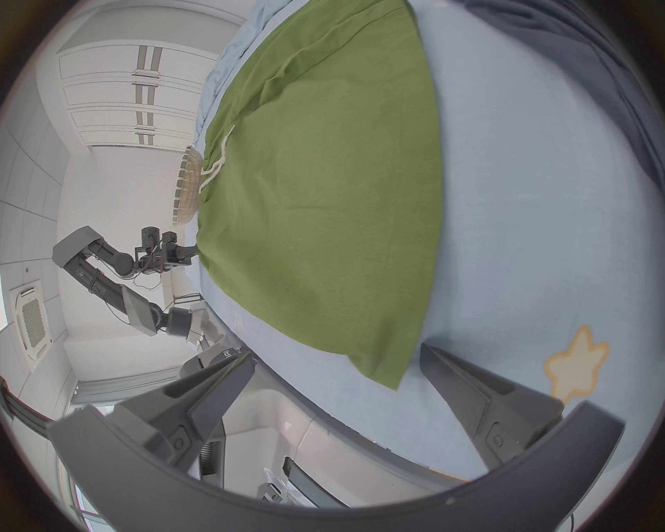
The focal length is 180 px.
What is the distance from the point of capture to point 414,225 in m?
0.074

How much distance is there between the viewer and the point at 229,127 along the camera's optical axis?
0.197m

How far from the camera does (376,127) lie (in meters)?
0.082

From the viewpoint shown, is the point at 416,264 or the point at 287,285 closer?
the point at 416,264

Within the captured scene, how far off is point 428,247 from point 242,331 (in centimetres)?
26.9

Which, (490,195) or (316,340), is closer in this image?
(490,195)

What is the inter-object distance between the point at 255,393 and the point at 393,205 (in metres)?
0.233

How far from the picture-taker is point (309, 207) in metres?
0.120

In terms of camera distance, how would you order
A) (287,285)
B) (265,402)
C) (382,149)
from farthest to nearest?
(265,402)
(287,285)
(382,149)

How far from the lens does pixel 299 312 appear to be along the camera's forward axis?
0.125 metres

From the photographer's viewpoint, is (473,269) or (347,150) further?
(347,150)

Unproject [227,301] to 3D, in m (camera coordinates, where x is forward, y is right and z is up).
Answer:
(0.284, -0.181, -0.061)

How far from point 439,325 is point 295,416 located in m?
0.169

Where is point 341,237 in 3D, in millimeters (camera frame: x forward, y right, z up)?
(104, 6, 17)

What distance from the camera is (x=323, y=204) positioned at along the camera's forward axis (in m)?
0.111

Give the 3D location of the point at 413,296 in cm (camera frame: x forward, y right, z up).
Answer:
(8.0, 3.9, -1.4)

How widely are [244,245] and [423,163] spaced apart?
7.02 inches

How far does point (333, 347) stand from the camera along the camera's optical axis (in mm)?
109

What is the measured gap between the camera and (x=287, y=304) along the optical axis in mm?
131

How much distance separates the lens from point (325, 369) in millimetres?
132

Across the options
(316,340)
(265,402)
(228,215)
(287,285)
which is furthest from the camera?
(228,215)

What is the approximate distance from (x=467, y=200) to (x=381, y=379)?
0.104 metres

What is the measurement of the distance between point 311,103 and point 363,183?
0.091m
